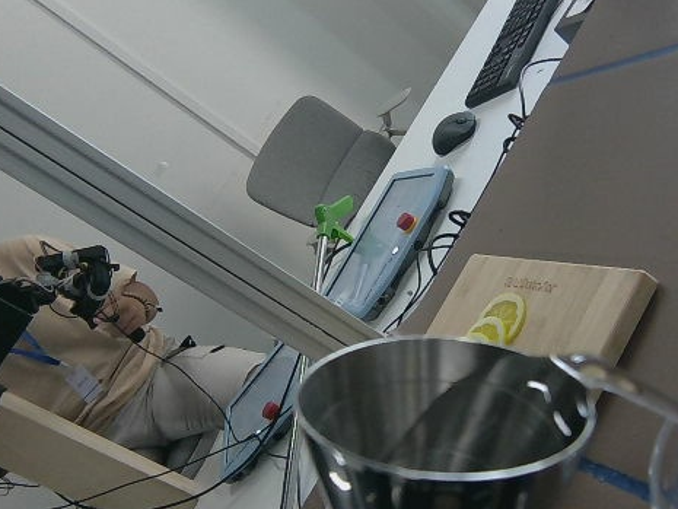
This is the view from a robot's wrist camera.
> At what distance from the camera does the spot at (414, 290) appear? Answer in a sentence.
It's roughly 1.0 m from the lens.
> Range to the spot at (522, 50)? Tell me briefly.
About 1.2 m from the camera.
> For the spot at (136, 123) and the spot at (643, 290), which is farther from the camera? Answer in a sentence.
My answer is the spot at (136, 123).
> So how far away from us is the spot at (210, 158) in this picture? Tell me briefly.
About 2.6 m.
> Please tell me the depth of the spot at (304, 13) as seen from the camera. Tell me briefly.
2.7 m from the camera.
> Please tell me the depth of the spot at (206, 94) as seen from the camera. Tell me briefly.
2.6 m, roughly.
